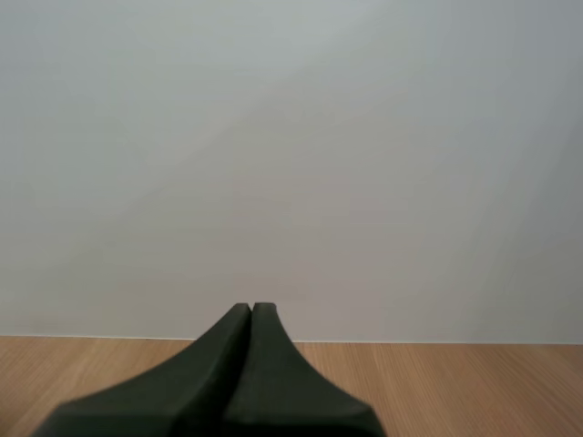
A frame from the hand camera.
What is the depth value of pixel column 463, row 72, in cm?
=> 35.9 centimeters.
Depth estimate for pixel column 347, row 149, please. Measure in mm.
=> 381 millimeters.
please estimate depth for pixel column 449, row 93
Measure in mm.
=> 365 millimeters.
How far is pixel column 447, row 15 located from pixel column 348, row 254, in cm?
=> 26.7 centimeters.
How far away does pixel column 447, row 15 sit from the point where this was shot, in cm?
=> 34.3 centimeters.
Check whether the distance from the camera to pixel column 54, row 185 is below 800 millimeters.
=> Yes.
